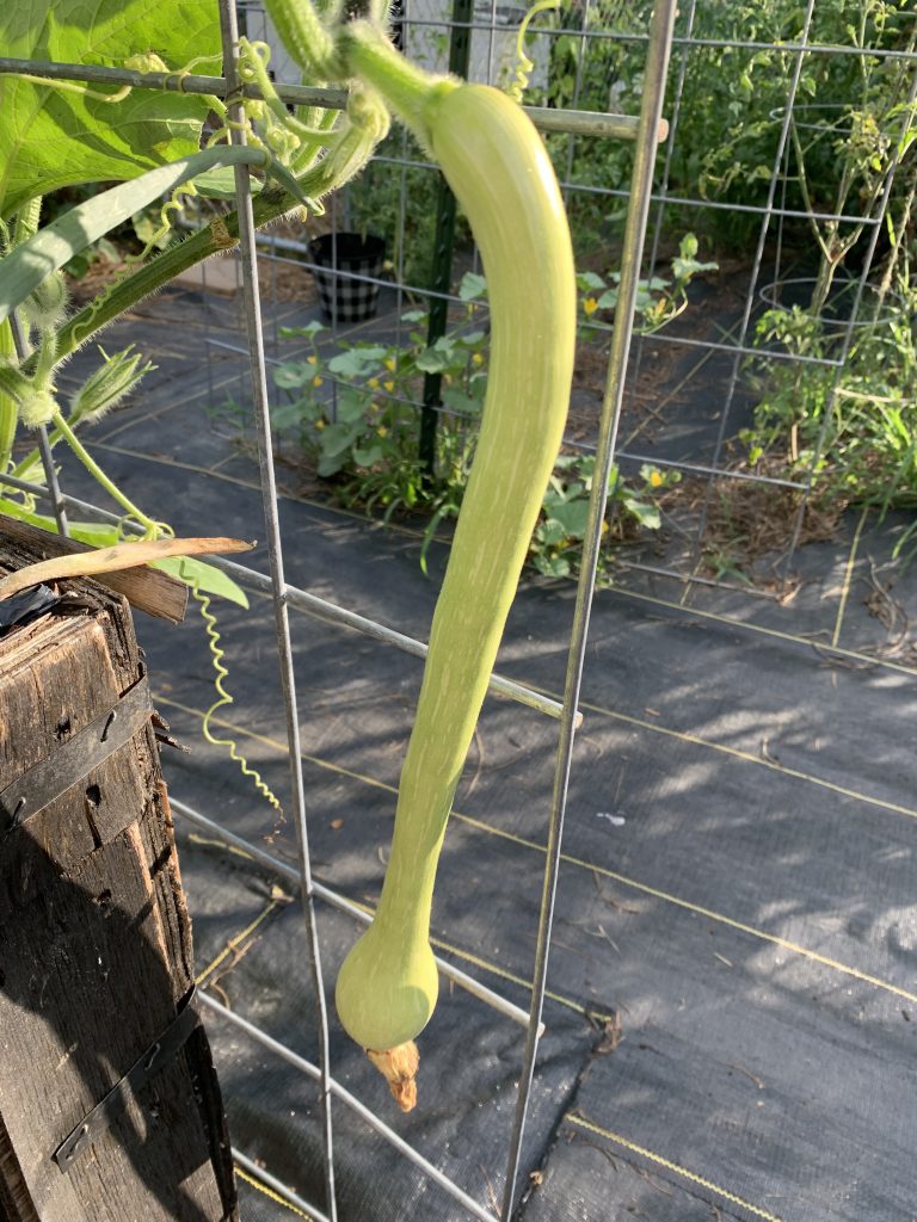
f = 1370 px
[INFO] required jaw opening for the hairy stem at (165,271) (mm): 12
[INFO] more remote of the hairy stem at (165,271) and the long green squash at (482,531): hairy stem
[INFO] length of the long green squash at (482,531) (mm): 374
